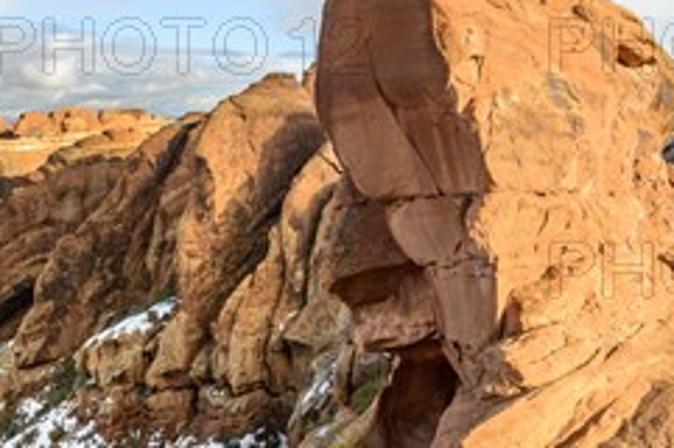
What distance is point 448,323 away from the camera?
44.4ft

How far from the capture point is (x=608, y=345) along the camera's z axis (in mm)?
12797

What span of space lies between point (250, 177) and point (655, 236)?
56.3 feet

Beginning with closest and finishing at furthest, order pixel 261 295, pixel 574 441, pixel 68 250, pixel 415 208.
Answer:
pixel 574 441, pixel 415 208, pixel 261 295, pixel 68 250

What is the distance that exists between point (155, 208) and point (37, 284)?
19.0 ft

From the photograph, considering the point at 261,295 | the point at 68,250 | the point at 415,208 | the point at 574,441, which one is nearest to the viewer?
the point at 574,441

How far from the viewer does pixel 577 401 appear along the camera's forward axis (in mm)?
11743

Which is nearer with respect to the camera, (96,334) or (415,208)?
(415,208)

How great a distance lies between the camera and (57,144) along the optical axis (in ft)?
211

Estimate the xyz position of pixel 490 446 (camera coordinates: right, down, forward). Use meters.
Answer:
(1.82, 2.65, 10.89)

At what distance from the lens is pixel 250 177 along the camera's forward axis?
32.2 meters

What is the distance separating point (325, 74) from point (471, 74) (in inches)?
99.7

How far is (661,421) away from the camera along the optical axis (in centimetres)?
1148

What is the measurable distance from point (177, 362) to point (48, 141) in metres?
41.0

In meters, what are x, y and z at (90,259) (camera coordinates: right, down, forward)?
(-10.36, 1.41, 35.05)

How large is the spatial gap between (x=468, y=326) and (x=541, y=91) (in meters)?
3.80

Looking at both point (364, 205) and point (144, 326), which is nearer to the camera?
point (364, 205)

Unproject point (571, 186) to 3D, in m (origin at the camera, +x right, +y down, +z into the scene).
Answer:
(3.61, -0.64, 13.56)

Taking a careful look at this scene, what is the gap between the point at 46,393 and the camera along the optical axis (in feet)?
105

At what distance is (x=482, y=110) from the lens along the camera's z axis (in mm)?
12500

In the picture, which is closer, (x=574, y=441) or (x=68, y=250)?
(x=574, y=441)

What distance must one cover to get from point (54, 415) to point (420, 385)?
18.3 meters

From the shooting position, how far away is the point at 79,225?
124 feet
